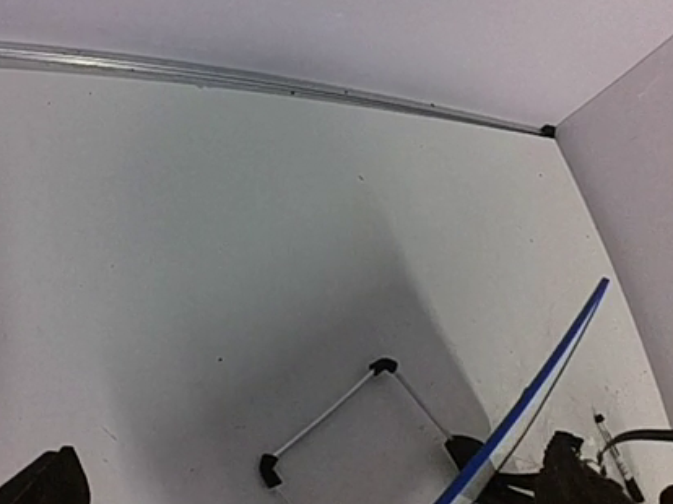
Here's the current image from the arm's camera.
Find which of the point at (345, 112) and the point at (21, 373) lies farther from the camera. the point at (345, 112)
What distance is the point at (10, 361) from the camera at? approx. 322 mm
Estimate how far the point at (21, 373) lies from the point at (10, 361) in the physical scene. approx. 11 mm
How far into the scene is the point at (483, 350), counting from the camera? approx. 567 mm
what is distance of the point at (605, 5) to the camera approx. 615 mm
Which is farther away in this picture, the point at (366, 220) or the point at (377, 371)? the point at (366, 220)
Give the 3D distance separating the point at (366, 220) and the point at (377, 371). approx. 156 mm
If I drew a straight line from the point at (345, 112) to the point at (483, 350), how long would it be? approx. 301 mm
